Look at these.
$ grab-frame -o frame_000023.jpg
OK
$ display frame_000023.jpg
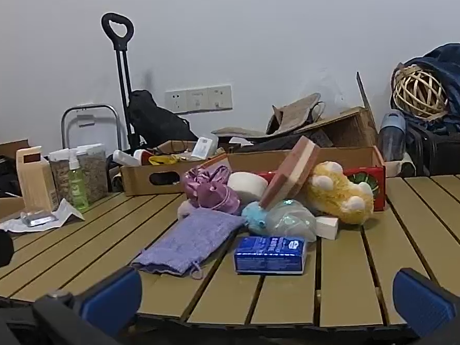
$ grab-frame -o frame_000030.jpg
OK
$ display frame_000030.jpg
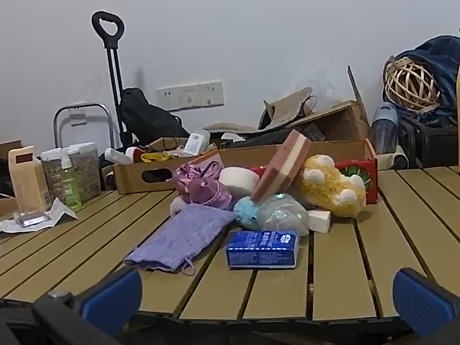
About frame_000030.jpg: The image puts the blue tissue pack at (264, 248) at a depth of 40 cm.
